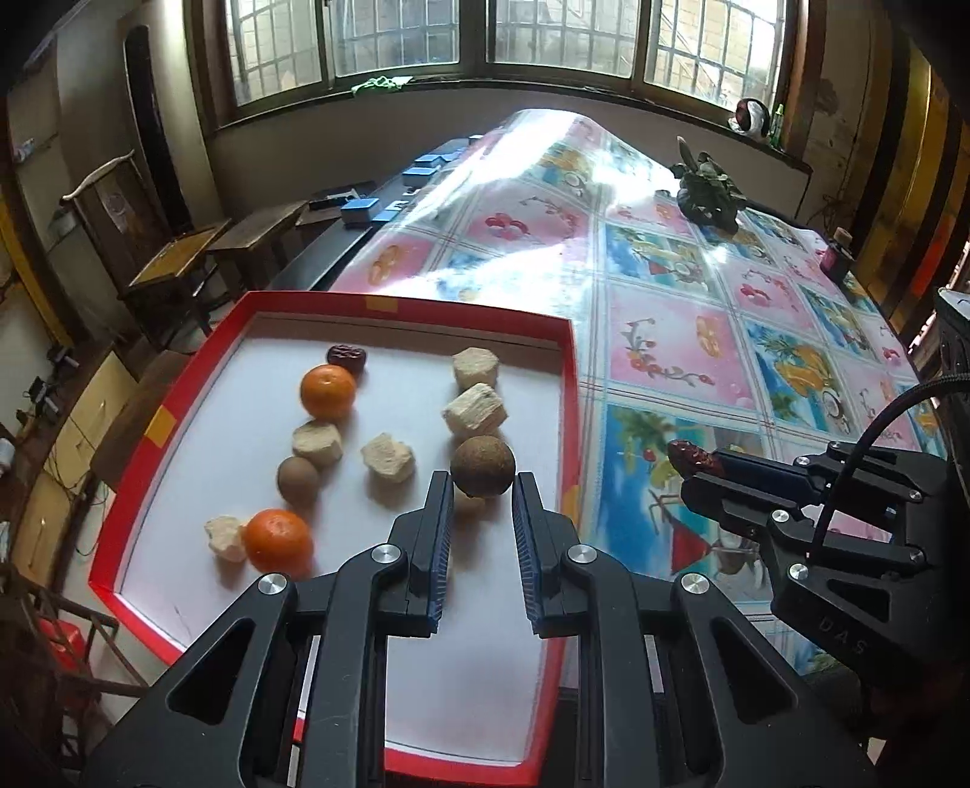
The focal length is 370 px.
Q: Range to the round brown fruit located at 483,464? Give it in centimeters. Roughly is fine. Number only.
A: 12
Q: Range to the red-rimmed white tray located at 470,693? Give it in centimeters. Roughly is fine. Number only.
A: 13
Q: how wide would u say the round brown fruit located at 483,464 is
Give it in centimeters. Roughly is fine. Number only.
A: 2
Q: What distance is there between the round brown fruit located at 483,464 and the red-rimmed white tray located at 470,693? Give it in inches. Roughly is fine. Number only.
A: 4
